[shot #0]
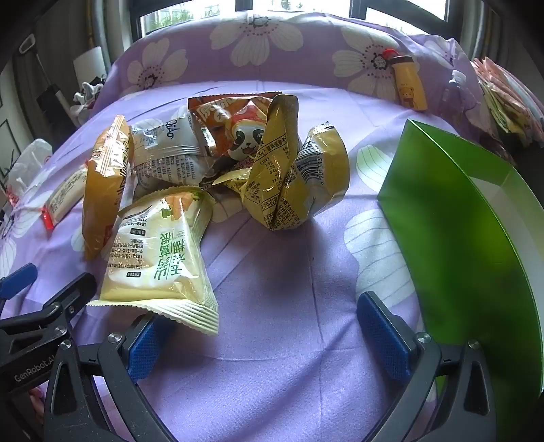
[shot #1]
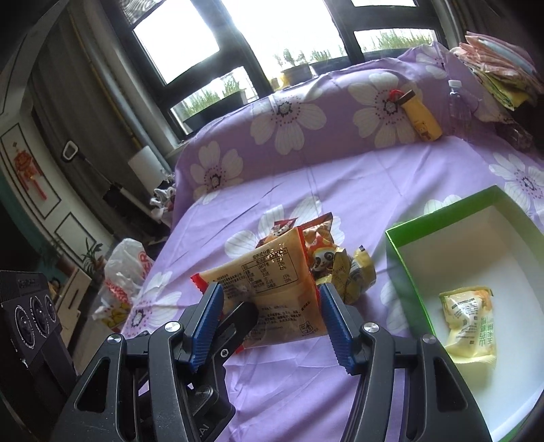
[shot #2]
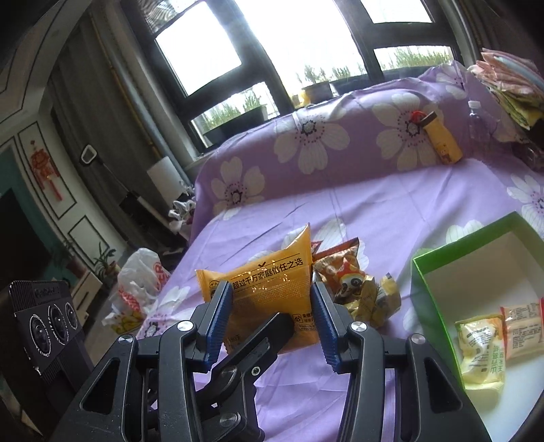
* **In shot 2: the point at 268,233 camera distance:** 0.465 meters
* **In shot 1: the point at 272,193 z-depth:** 0.484 meters
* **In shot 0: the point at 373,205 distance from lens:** 0.145 meters
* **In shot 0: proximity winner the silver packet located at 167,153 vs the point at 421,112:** The silver packet located at 167,153
